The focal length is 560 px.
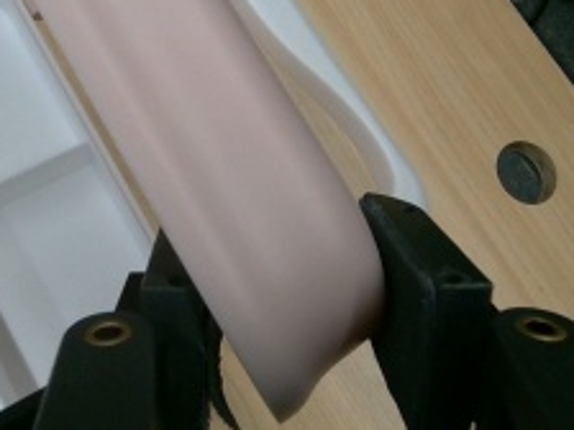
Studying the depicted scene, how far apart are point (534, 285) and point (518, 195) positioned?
6.7 cm

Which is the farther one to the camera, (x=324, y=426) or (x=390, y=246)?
(x=324, y=426)

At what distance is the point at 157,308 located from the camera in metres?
0.07

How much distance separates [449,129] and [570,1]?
119.4 centimetres

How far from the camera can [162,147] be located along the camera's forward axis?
0.07 metres

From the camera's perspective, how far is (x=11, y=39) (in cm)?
25.0

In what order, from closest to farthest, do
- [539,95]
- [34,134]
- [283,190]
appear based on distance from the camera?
[283,190]
[34,134]
[539,95]

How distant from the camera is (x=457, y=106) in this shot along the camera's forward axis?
0.43m

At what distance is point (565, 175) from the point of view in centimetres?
43.6

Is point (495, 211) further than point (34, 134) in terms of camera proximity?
Yes

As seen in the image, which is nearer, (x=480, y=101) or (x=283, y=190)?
(x=283, y=190)

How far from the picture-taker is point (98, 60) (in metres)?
0.07

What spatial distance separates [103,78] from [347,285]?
4.5cm

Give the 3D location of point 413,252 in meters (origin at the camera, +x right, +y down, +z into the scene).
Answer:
(0.018, 0.005, 0.082)

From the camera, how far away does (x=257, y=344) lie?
7.6 centimetres

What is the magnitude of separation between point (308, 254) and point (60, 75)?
0.20 metres

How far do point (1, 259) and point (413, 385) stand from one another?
0.21 metres

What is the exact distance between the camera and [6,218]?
0.768 ft

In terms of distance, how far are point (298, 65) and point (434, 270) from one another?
0.500 ft

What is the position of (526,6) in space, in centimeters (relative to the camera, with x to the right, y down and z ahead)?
(56.3, -49.4, 134.3)

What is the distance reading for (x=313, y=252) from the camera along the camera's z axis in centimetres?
7.7

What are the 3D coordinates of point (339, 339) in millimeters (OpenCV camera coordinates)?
(7, 18, 81)

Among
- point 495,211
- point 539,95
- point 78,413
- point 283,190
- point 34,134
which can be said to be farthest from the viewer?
point 539,95
